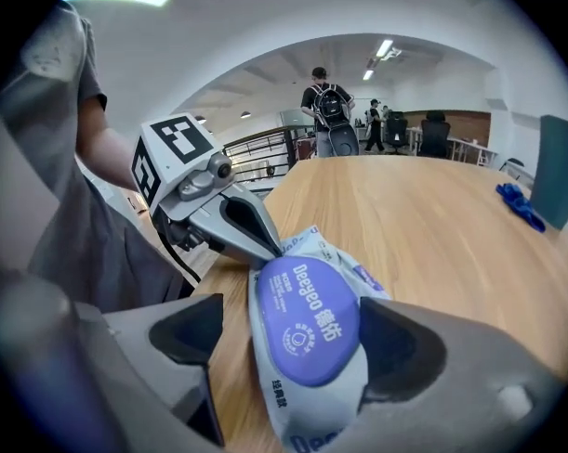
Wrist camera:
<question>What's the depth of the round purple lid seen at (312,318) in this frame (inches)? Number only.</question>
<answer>3.3</answer>
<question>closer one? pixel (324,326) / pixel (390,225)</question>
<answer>pixel (324,326)</answer>
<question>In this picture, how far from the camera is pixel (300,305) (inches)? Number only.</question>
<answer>3.7</answer>
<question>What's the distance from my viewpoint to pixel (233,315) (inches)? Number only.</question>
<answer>5.1</answer>
